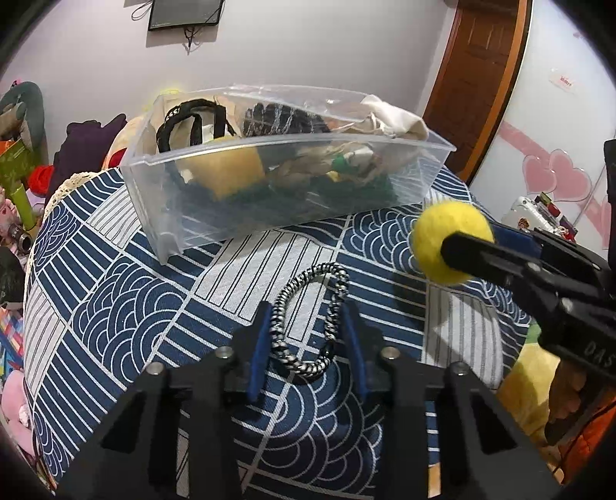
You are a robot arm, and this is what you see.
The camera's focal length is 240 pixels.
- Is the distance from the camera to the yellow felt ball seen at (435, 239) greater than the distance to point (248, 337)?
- Yes
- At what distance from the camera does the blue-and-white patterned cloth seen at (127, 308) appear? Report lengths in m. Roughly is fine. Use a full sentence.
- The photo places the blue-and-white patterned cloth seen at (127, 308) at a depth of 0.11 m.
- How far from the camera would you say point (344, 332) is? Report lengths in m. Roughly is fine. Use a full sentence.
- The range from the camera to point (344, 332) is 0.10 m.
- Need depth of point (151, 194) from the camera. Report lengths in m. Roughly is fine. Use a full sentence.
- The range from the camera to point (151, 194) is 0.10 m.
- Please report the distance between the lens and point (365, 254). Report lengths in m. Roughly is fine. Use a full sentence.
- The range from the camera to point (365, 254) is 0.17 m.
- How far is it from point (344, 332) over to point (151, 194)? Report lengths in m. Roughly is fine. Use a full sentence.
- Between point (344, 332) and point (151, 194), the distance is 0.12 m.
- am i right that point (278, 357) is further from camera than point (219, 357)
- Yes
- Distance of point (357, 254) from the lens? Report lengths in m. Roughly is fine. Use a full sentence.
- Looking through the camera, point (357, 254) is about 0.17 m away.
